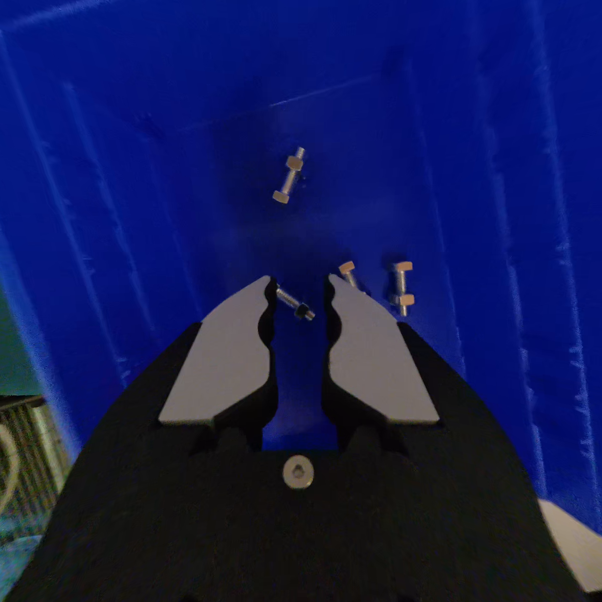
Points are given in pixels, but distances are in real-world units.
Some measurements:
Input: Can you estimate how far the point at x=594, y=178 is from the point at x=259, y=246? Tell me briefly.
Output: 16.2 centimeters
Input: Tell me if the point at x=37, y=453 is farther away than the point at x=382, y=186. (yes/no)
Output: yes
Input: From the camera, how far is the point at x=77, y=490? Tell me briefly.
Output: Depth: 5.0 centimeters.
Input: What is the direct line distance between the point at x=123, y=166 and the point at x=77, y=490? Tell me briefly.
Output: approx 15.6 centimeters
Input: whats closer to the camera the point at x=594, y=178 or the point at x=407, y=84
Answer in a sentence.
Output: It looks like the point at x=594, y=178 is nearer.
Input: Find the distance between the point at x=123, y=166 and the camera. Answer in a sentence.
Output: The point at x=123, y=166 sits about 14.2 centimeters away.
